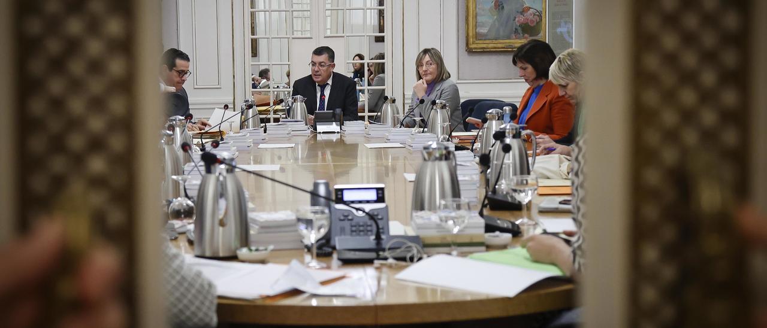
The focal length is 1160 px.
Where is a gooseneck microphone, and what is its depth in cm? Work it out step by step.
Pixel: (216, 159)
Edge pixels: (202, 155), (380, 225)
Apparent size = sqrt((380 - 202)**2 + (225 - 155)**2) = 191 px
Physical size ~ 45.7 cm
Depth = focal length * physical size / apparent size = 1160 * 45.7 / 191 = 277.5 cm
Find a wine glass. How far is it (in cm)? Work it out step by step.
Pixel: (313, 229)
Edge pixels: (312, 206), (315, 268)
Apparent size = sqrt((315 - 312)**2 + (268 - 206)**2) = 62 px
Physical size ~ 14.4 cm
Depth = focal length * physical size / apparent size = 1160 * 14.4 / 62 = 269.4 cm
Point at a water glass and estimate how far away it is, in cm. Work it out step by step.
Pixel: (524, 197)
Edge pixels: (522, 175), (528, 235)
Apparent size = sqrt((528 - 522)**2 + (235 - 175)**2) = 60 px
Physical size ~ 16.7 cm
Depth = focal length * physical size / apparent size = 1160 * 16.7 / 60 = 322.9 cm
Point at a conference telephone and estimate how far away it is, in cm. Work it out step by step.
Pixel: (355, 216)
Edge pixels: (328, 231), (383, 194)
Apparent size = sqrt((383 - 328)**2 + (231 - 194)**2) = 66 px
Physical size ~ 16.4 cm
Depth = focal length * physical size / apparent size = 1160 * 16.4 / 66 = 288.2 cm
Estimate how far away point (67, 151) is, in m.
1.711
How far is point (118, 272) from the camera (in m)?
1.712
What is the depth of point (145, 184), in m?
1.729
